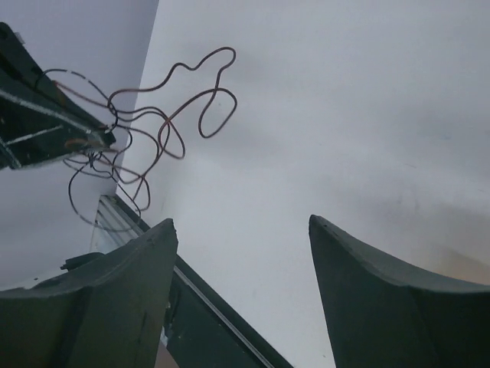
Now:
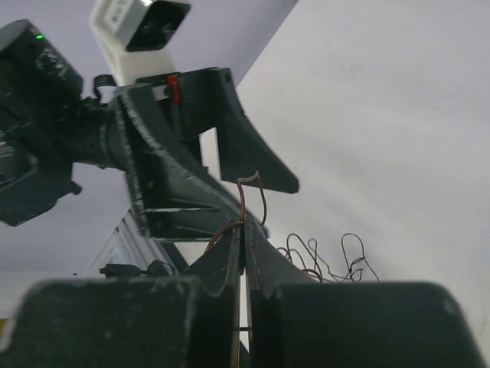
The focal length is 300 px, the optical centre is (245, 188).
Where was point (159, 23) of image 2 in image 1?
moved
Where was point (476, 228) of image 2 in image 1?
[396, 107]
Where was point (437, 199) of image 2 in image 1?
[354, 88]
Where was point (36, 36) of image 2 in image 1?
moved
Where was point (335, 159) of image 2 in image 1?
[252, 81]
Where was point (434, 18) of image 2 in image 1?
out of view
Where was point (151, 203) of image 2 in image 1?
moved
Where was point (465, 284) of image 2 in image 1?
[395, 172]
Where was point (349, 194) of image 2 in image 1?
[272, 113]
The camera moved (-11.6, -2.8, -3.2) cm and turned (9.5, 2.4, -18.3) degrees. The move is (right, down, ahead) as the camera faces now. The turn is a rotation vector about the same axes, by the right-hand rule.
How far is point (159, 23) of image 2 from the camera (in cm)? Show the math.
Same point in image 1: it moved, so can't triangulate
Depth by eye ≈ 19.0 cm
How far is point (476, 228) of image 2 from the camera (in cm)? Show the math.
Same point in image 1: (396, 107)
Lens distortion: small
Without the rotation = (396, 107) rotated by (-9.5, -2.4, 18.3) degrees = (388, 206)
Disparity in x = 388 − 476 = -88 px
Pixels from centre = 388 − 245 = 143 px
Depth = (focal length × move right − pixels from centre × move ahead) / disparity = (300 × (-11.6) − 143 × (-3.2)) / (-88) = (-3480 − (-457.6)) / (-88) = -3022.4 / (-88) = 34.3 cm
